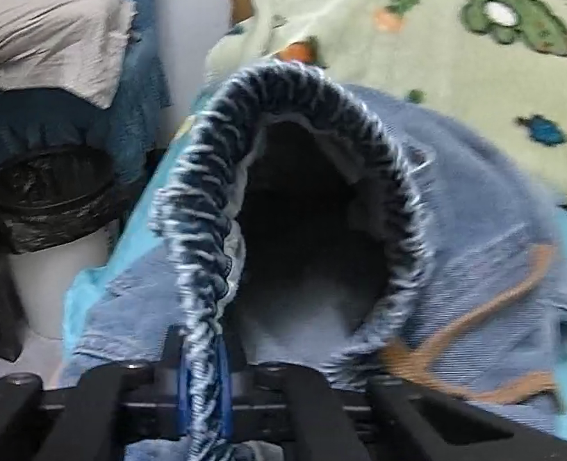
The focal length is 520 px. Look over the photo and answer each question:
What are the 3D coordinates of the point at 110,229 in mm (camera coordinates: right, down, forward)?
(-264, -2, 764)

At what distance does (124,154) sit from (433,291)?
70.2 centimetres

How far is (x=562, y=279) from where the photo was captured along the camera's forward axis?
0.296 metres

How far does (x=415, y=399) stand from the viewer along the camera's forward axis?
0.092 meters

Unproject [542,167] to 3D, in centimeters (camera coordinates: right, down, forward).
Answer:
(27.9, -6.4, 50.1)

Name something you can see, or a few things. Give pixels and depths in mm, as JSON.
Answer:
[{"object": "white bin", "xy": [51, 222], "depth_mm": 674}, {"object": "denim trousers", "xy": [456, 230], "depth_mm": 242}]

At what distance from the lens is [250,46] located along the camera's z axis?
0.557m

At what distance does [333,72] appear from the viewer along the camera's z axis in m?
0.562

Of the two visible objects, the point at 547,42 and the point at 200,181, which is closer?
the point at 200,181

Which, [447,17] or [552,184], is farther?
[447,17]

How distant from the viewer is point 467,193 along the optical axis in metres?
0.253

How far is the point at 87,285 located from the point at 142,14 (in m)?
0.791

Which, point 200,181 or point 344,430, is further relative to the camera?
point 200,181

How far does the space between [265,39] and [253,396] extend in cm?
53.0

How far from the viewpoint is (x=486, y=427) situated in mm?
80

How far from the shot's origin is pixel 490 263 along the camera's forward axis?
22.6 cm

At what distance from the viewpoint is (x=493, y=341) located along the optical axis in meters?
0.214

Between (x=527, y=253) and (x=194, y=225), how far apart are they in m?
0.173
